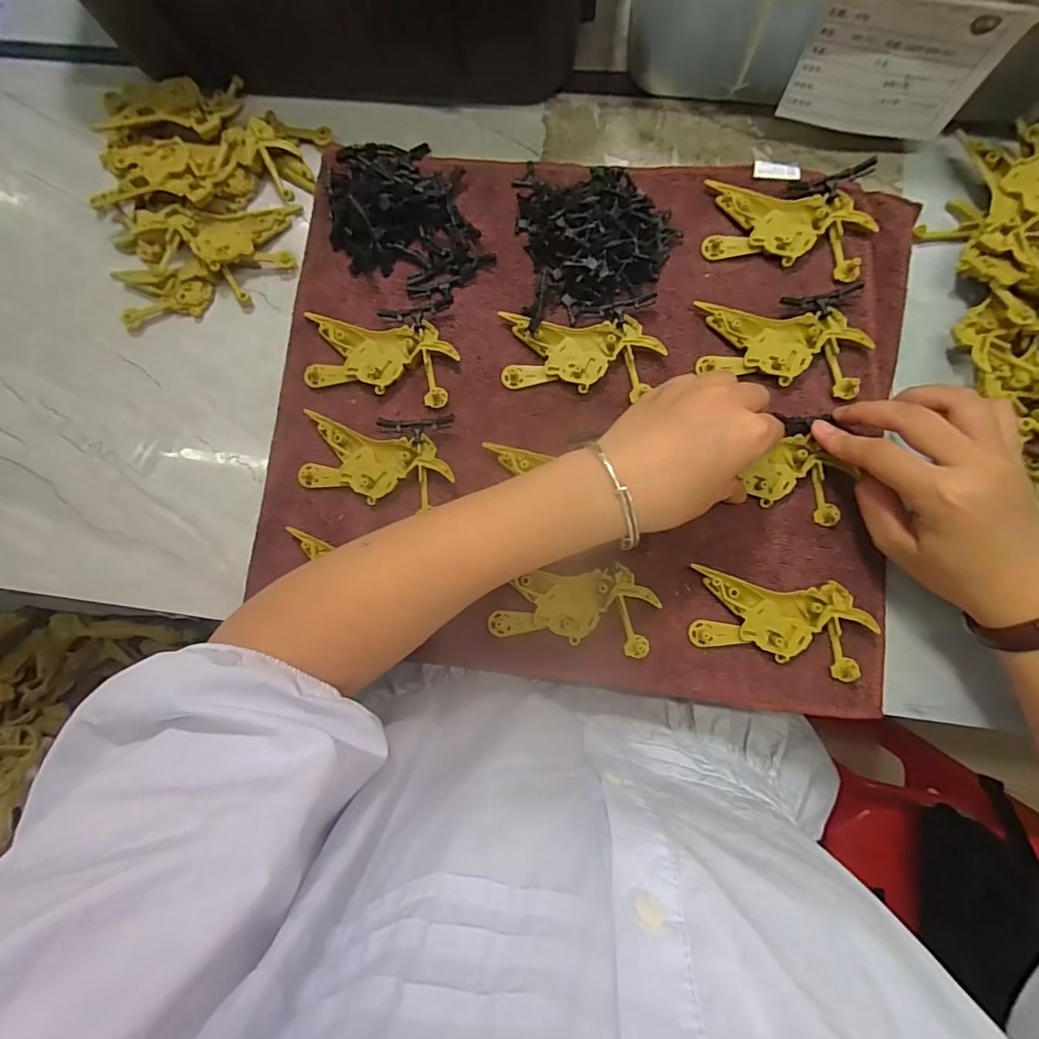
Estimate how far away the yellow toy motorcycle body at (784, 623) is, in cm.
30.0
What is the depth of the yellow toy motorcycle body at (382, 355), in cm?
33.2
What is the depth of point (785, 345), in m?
0.311
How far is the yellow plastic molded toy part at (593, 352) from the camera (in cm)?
32.4
